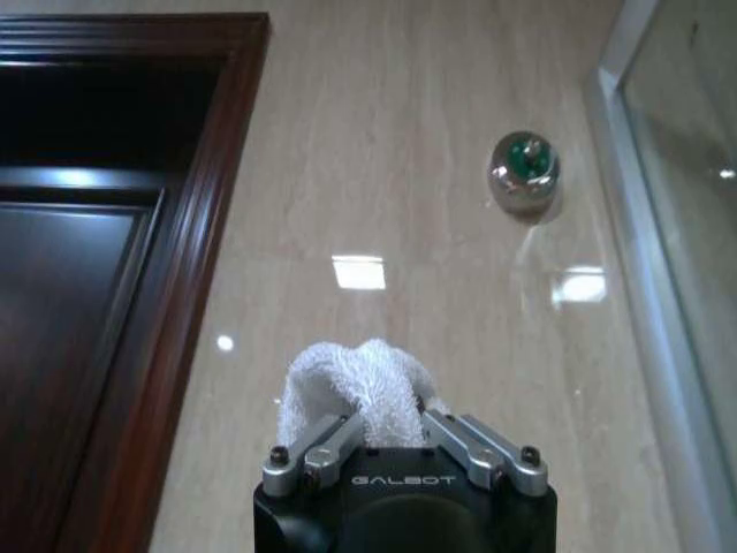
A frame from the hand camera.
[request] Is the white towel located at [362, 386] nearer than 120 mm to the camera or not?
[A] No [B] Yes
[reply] [A]
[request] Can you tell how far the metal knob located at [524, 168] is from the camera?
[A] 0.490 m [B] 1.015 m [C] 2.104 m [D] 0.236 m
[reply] [A]
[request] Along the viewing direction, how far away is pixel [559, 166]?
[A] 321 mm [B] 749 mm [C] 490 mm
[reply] [C]
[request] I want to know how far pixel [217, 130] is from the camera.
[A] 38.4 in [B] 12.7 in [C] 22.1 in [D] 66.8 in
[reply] [C]
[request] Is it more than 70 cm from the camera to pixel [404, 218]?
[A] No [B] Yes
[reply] [A]
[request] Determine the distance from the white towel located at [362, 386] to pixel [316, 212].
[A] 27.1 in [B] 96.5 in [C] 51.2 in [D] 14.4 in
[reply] [D]
